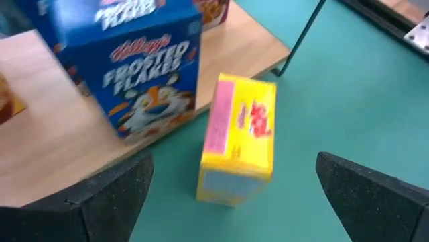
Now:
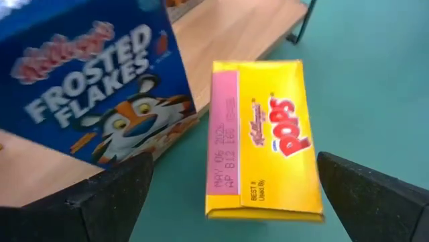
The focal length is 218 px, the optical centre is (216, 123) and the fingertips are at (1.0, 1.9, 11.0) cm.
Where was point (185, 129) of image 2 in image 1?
[183, 122]
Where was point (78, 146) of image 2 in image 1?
[113, 111]
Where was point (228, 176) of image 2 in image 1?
[219, 143]
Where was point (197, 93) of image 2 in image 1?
[199, 94]
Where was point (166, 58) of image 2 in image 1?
[190, 65]
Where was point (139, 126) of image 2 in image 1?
[155, 107]
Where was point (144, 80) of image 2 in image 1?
[172, 75]
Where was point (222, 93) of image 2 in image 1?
[222, 94]
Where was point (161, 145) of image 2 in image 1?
[164, 129]
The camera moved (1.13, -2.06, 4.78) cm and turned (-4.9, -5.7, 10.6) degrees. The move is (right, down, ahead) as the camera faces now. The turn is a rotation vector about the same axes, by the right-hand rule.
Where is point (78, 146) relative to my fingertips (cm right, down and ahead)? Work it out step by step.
Match in image 1: (113, 111)
Lens distortion: small
With the camera's turn undone = (113, 111) rotated by (4.9, 5.7, -10.6) degrees = (136, 110)
Shift in x = 136 − 78 = 58 px
Pixels from centre = 136 − 216 = -80 px
Depth = (focal length × move right − pixels from centre × move ahead) / shift = (218 × 1.13 − (-80) × 4.78) / 58 = (246.34 − (-382.4)) / 58 = 628.74 / 58 = 10.8 cm
Right of the camera = (x − centre x) × depth / focal length = (78 − 216) × 10.8 / 218 = -6.8 cm
Down from the camera = (y − centre y) × depth / focal length = (146 − 123) × 10.8 / 218 = 1.1 cm
Offset = (right, down, depth) − fingertips = (-6.8, 1.1, 10.8) − (1.0, 1.9, 11.0) = (-7.8, -0.8, -0.2) cm
Between the fingers? no
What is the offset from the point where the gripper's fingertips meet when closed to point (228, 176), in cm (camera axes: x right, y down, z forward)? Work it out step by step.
Match in image 1: (219, 143)
Lens distortion: small
With the camera's turn undone = (219, 143) rotated by (4.9, 5.7, -10.6) degrees = (243, 122)
Shift in y = 122 − 176 = -54 px
Pixels from centre = 122 − 123 = -1 px
Depth = (focal length × move down − pixels from centre × move ahead) / shift = (218 × (-2.06) − (-1) × 4.78) / (-54) = (-449.08 − (-4.78)) / (-54) = -444.3 / (-54) = 8.2 cm
Right of the camera = (x − centre x) × depth / focal length = (228 − 216) × 8.2 / 218 = 0.5 cm
Down from the camera = (y − centre y) × depth / focal length = (176 − 123) × 8.2 / 218 = 2.0 cm
Offset = (right, down, depth) − fingertips = (0.5, 2.0, 8.2) − (1.0, 1.9, 11.0) = (-0.5, 0.1, -2.8) cm
Between the fingers? maybe
